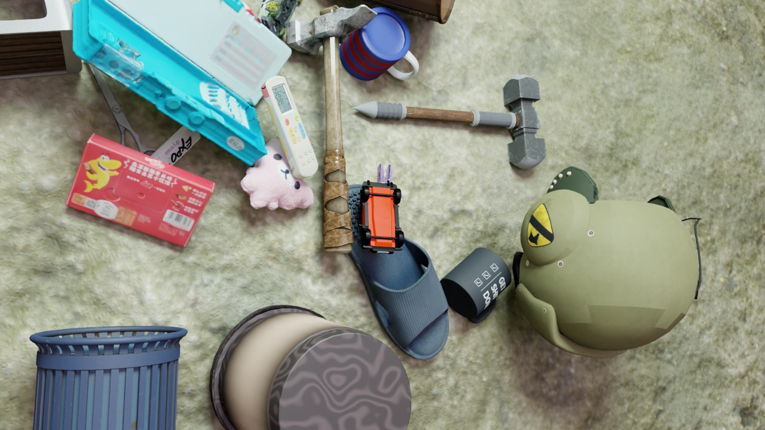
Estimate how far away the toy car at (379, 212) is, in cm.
69.1
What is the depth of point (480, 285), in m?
0.763
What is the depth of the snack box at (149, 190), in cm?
60.4
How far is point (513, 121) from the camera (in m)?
0.811
